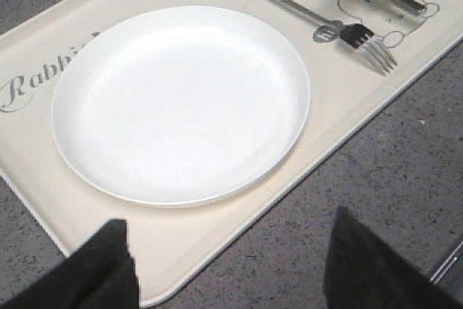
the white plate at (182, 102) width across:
7.1 in.
